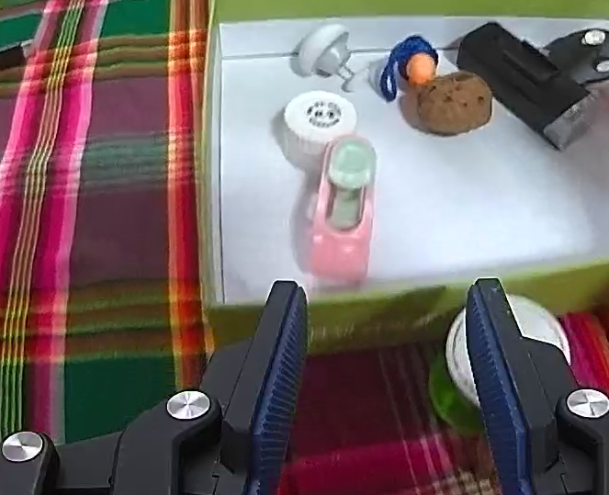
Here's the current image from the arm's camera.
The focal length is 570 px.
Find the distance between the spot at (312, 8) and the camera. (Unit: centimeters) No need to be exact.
23 cm, roughly.

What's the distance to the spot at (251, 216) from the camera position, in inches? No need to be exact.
The depth is 8 in.

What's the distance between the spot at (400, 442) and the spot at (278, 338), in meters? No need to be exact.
I get 0.08 m.

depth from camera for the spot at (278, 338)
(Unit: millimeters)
The camera is 103 mm from the spot at (278, 338).

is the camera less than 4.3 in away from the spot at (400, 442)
no

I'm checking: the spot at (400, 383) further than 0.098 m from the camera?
yes

